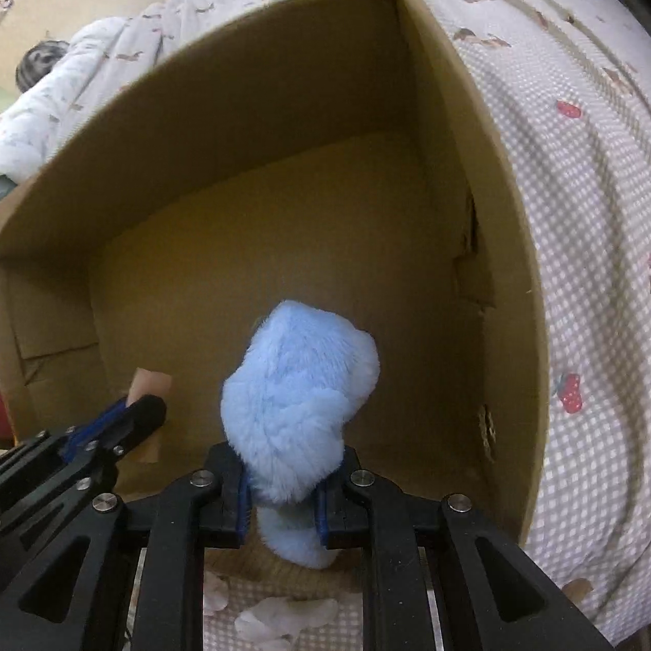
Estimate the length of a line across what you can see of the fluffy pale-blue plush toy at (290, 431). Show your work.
True size ≈ 3.7 cm
Edge pixels: (221, 415), (343, 444)
Size in pixels = √((343 − 221)² + (444 − 415)²) = 125 px
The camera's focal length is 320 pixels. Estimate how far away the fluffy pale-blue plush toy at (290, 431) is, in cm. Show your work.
Distance = focal length × true size / size in pixels = 320 × 3.7 / 125 = 9.5 cm
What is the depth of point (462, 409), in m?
0.139
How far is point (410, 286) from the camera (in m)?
0.149
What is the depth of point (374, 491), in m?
0.074
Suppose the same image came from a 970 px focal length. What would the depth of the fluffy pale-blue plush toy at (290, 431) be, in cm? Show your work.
Distance = focal length × true size / size in pixels = 970 × 3.7 / 125 = 28.7 cm
